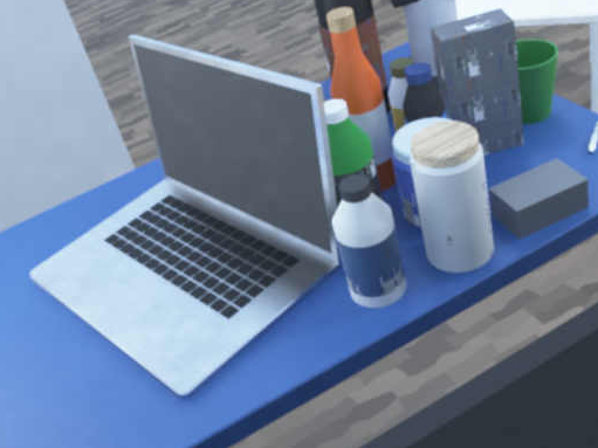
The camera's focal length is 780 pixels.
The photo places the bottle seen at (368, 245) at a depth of 770 mm.
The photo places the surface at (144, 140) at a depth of 2895 mm.
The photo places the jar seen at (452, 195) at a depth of 765 mm.
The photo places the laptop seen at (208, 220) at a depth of 995 mm.
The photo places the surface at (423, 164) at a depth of 759 mm.
